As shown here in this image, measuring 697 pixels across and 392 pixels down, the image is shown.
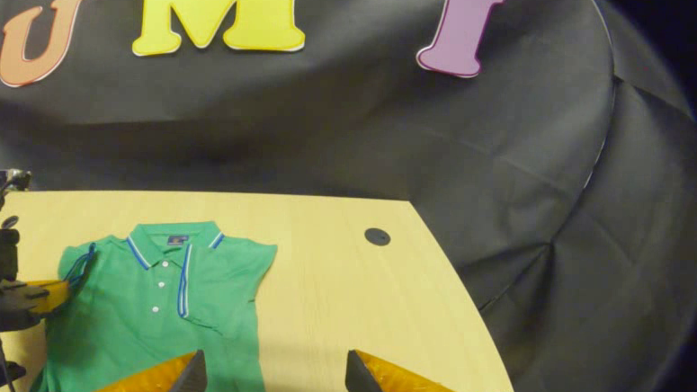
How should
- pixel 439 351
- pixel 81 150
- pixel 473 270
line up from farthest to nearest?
pixel 473 270
pixel 81 150
pixel 439 351

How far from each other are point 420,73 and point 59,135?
33.01 inches

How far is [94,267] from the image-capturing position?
1.011 feet

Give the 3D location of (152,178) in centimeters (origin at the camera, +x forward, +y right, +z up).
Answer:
(56.5, -45.6, 6.2)

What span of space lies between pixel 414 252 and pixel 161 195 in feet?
1.84

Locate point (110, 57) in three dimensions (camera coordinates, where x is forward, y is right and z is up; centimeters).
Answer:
(37.2, -45.0, 35.9)

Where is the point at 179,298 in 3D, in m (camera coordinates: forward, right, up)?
(0.313, -0.223, -0.156)

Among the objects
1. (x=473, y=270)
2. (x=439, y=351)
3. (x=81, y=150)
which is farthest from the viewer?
(x=473, y=270)

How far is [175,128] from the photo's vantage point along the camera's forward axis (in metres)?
0.51

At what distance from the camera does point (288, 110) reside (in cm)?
54.1

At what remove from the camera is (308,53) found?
0.47m

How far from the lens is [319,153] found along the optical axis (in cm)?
61.5

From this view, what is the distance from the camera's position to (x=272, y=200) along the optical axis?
2.004 feet

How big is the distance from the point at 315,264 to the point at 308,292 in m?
0.07

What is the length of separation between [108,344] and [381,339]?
0.37 meters

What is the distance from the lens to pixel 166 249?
0.40m

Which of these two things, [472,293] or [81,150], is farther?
[472,293]

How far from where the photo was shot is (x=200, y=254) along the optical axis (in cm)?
40.3

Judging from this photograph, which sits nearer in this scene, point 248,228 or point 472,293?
point 248,228

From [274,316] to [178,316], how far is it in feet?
0.44

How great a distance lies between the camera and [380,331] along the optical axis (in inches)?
14.51

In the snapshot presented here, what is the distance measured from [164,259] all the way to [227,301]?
0.469 feet
